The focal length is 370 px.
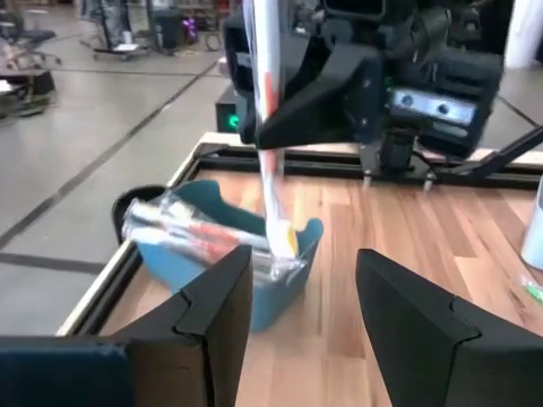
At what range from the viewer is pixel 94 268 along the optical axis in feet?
5.583

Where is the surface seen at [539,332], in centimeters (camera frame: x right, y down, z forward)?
(28.6, 13.8, 38.4)

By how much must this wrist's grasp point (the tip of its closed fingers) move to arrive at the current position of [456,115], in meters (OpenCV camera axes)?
(0.090, -0.068, 0.088)

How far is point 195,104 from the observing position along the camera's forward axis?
3858mm

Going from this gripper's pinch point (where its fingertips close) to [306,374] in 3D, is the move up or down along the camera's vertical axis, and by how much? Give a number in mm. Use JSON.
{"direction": "down", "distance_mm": 142}

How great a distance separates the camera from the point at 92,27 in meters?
5.908

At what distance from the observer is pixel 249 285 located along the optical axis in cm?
9.2

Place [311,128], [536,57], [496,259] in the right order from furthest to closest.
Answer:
1. [536,57]
2. [496,259]
3. [311,128]

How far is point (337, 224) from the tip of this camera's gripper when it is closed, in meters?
0.455

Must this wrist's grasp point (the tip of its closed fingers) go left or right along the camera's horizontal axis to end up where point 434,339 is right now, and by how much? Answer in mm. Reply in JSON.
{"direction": "right", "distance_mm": 18}

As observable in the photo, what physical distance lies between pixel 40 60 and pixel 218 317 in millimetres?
6086

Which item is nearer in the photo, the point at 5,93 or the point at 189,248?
the point at 189,248

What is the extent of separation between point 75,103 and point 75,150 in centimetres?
126.9

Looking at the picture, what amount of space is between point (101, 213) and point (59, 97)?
2.612 m

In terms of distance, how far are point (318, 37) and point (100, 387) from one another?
22.4 centimetres

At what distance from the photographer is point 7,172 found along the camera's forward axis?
253.9 centimetres

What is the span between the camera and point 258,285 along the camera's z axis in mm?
336

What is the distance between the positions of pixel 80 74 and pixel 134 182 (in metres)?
3.239

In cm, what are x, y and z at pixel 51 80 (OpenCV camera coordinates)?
(-246.9, -137.7, 409.9)

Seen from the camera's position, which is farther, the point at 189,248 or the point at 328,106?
the point at 189,248

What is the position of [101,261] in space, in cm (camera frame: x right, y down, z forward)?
(-81.1, 27.8, 174.2)

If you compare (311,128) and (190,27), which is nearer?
(311,128)

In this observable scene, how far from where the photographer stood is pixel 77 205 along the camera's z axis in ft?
7.125

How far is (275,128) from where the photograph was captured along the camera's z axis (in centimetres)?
18.6

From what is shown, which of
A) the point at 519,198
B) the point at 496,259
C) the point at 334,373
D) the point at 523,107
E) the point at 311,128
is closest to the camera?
the point at 311,128

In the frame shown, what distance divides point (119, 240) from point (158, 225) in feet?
0.581

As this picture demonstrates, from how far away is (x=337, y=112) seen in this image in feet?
0.685
